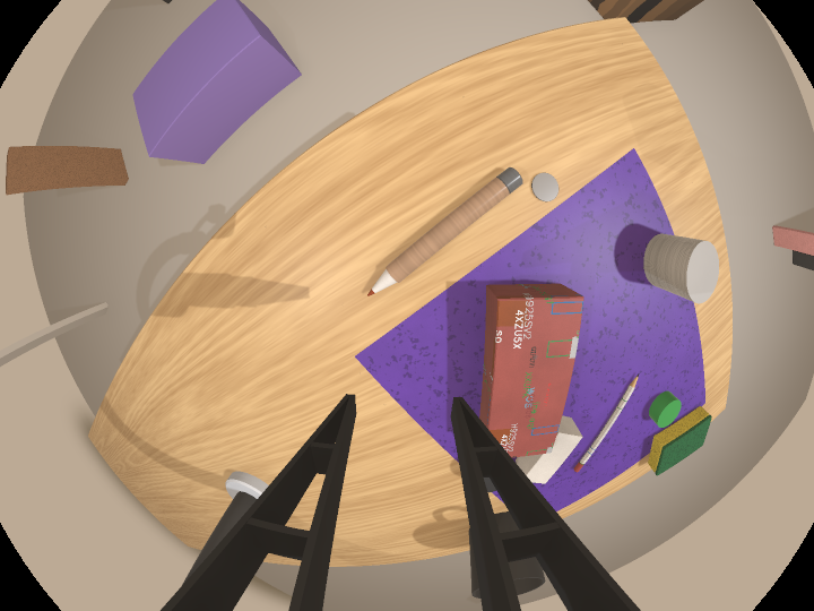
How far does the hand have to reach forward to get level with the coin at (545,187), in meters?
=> about 0.124 meters
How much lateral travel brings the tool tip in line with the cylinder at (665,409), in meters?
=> right by 0.281 meters
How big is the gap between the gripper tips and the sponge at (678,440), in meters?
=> about 0.374 meters
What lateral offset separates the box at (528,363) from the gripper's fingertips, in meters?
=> right by 0.084 meters
